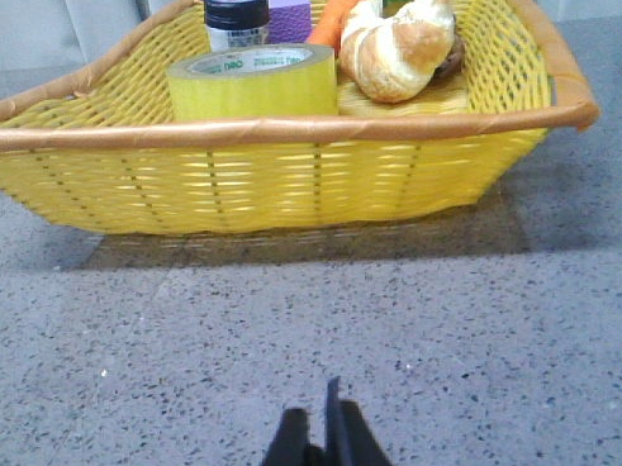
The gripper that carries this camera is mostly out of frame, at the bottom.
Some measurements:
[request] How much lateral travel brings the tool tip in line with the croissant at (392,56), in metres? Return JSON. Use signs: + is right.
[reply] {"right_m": 0.052}
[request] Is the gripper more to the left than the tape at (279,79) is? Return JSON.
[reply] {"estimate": false}
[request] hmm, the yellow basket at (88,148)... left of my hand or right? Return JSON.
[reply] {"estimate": "left"}
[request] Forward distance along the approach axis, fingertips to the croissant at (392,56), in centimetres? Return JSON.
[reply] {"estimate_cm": 37.2}
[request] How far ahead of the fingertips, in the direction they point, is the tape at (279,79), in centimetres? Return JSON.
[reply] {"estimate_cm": 29.0}
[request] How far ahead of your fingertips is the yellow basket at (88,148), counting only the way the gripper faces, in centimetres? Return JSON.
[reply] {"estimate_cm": 16.7}
